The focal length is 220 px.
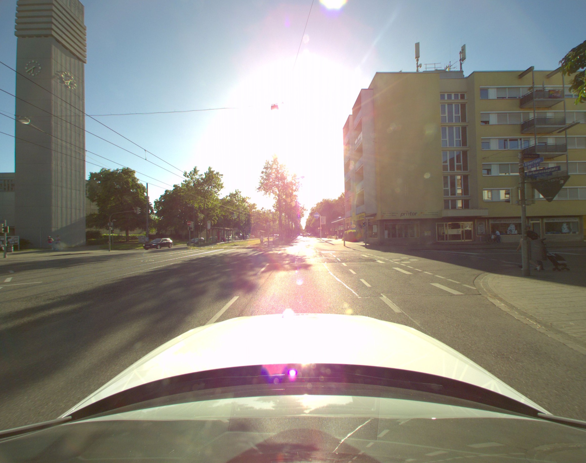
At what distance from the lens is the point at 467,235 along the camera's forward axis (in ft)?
91.4

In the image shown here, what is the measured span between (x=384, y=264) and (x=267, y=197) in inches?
1152

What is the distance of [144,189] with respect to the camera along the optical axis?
5232cm

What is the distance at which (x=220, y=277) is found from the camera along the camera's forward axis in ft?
24.3

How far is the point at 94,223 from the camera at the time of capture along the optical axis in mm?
45854

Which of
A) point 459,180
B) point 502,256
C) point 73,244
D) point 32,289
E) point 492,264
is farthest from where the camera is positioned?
point 73,244

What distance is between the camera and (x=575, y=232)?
27.2 metres

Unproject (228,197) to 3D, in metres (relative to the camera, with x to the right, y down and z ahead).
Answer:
(-15.27, -7.16, 49.00)

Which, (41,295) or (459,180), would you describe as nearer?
(41,295)

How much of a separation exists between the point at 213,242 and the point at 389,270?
32532 mm

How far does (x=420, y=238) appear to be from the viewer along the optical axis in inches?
1050

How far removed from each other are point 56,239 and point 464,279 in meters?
42.5

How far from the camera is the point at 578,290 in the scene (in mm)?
4972

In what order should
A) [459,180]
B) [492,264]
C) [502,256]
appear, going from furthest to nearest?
[459,180], [502,256], [492,264]

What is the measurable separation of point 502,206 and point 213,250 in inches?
1292

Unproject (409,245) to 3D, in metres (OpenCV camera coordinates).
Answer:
(12.41, 1.67, 24.23)

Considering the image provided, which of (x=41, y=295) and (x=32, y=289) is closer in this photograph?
(x=41, y=295)

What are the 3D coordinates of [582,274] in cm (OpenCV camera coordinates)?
(870, 134, 667)

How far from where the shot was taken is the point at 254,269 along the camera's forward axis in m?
9.17

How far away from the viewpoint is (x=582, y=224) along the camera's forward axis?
2706cm

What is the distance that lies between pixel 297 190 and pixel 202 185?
14.4 metres

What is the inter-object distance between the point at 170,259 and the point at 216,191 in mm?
22270
